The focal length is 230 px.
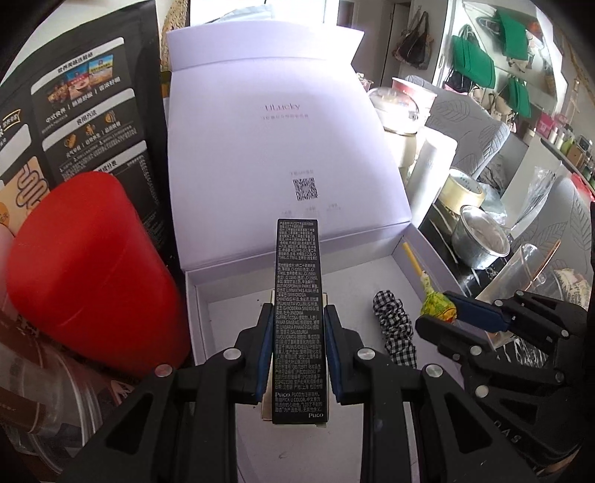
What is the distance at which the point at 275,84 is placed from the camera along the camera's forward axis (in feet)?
0.625

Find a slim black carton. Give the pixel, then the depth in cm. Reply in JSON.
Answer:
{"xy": [299, 316], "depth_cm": 10.9}

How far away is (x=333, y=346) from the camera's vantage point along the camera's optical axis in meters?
0.086

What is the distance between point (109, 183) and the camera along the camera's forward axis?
0.282 ft

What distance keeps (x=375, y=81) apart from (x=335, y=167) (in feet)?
10.197

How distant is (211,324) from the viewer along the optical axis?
19.0 cm

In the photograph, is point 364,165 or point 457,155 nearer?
point 364,165

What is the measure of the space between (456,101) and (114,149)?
0.785 m

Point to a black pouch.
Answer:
[86, 97]

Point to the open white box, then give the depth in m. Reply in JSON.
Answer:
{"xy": [223, 308], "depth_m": 0.201}

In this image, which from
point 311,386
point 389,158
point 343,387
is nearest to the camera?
point 343,387

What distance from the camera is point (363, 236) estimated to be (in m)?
0.205

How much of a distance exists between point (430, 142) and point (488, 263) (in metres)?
0.182

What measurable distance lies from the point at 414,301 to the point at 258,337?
194 mm

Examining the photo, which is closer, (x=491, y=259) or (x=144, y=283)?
(x=144, y=283)

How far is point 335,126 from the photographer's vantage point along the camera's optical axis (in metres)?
0.201

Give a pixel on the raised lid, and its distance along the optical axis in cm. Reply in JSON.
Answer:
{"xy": [283, 149], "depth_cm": 18.6}

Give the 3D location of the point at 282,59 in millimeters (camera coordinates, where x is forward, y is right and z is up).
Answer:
(195, -17, 224)

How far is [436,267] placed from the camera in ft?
0.636

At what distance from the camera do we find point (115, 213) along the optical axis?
8.3 cm

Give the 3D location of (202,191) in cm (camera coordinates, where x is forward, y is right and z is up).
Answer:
(16.7, -7.5, 4.8)

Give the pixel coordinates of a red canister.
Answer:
(93,268)
